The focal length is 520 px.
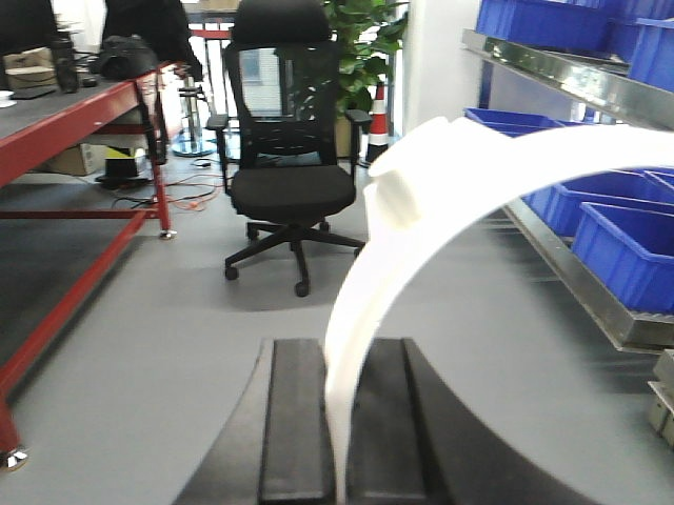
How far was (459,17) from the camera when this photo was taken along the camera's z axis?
266.8 centimetres

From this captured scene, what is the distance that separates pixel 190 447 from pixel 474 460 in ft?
4.85

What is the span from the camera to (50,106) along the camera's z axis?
1702mm

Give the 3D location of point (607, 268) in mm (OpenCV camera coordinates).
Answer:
(736, 95, 1439)

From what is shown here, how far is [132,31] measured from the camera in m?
2.45

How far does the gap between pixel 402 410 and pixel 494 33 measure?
2355 millimetres

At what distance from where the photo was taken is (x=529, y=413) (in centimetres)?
148.8

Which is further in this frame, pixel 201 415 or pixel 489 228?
pixel 489 228

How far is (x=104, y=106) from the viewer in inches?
74.60

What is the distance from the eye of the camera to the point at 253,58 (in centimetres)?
217.8

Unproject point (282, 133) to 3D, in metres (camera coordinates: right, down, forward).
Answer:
(-0.236, -0.441, 2.269)

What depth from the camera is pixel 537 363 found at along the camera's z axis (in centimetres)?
167.7

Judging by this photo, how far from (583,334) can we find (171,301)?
150.6 centimetres

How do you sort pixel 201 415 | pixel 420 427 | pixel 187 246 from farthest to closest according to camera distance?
pixel 187 246 > pixel 201 415 > pixel 420 427

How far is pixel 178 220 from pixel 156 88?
26.94 inches

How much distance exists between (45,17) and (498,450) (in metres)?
2.27

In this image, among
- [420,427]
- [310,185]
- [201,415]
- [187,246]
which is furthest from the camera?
[187,246]

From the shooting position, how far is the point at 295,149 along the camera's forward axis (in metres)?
2.31

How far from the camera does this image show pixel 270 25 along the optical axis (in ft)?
6.96

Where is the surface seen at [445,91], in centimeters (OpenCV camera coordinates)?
(59.0, -77.9, 284.5)

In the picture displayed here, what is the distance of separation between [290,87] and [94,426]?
1467mm

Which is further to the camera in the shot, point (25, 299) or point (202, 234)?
point (202, 234)

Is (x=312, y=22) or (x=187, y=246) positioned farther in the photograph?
(x=187, y=246)
